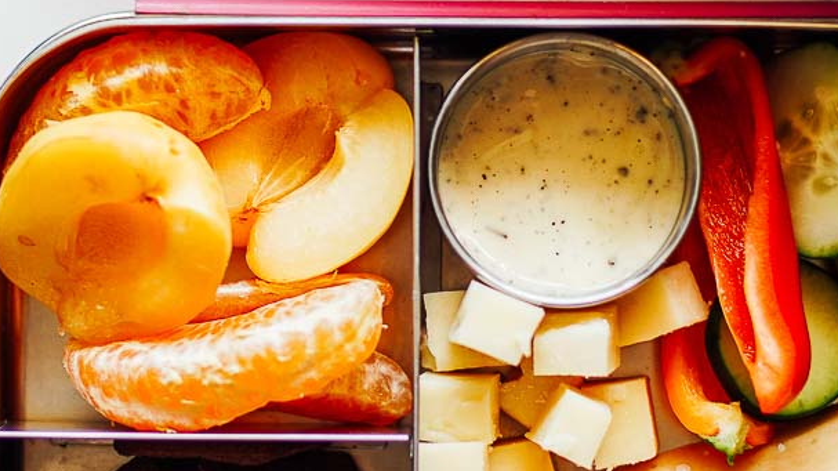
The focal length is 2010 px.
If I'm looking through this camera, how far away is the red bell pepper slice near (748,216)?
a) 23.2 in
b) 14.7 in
b

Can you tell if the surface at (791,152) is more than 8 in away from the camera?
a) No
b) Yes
b

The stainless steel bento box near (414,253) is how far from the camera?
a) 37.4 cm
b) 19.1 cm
a

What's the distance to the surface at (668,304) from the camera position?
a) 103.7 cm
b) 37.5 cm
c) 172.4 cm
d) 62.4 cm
b

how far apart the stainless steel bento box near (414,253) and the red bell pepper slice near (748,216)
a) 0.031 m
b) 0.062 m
b

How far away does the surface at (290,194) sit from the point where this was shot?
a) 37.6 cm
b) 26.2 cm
a

